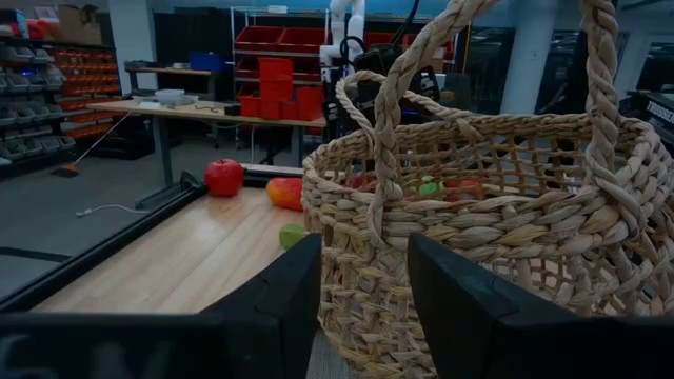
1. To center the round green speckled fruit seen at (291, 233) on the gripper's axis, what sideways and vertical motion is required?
8.5 cm left; 17.8 cm down
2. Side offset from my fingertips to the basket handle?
11.9 cm right
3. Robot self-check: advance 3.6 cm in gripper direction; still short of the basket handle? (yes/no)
yes
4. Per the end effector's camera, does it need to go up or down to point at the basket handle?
up
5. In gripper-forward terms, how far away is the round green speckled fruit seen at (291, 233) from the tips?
36.6 cm
